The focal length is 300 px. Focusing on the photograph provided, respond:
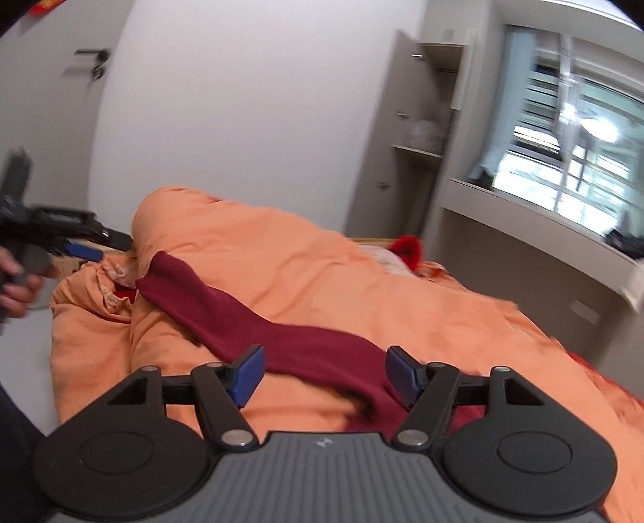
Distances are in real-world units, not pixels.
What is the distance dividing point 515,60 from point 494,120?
661mm

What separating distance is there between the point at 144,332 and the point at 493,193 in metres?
1.86

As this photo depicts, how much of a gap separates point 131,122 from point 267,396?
4.317 ft

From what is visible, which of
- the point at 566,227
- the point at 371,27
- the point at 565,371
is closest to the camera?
the point at 565,371

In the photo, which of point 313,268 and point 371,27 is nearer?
point 313,268

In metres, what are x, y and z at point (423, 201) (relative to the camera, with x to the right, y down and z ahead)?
(0.882, -0.698, 2.508)

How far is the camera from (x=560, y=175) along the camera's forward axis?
173.4 centimetres

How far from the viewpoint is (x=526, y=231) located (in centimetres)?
144.5

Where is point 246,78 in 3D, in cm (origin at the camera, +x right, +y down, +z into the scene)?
(-39.7, -102.1, 122.5)

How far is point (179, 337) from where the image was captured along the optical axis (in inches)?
14.35

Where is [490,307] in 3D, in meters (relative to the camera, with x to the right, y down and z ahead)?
(0.415, 0.069, 0.668)

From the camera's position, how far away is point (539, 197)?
190.8 centimetres

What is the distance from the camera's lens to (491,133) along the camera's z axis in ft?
6.03

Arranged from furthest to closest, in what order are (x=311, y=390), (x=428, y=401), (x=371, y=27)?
(x=371, y=27)
(x=311, y=390)
(x=428, y=401)

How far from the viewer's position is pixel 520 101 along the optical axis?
1654mm

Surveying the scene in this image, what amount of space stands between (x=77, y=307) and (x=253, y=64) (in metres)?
1.39

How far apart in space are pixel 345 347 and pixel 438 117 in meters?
2.57

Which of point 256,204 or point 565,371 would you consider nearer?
point 565,371

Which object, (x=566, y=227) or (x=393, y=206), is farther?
(x=393, y=206)

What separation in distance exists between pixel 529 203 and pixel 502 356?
78.56 inches

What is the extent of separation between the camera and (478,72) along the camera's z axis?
1419 mm

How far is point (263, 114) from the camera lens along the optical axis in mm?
1400

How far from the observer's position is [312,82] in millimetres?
1460
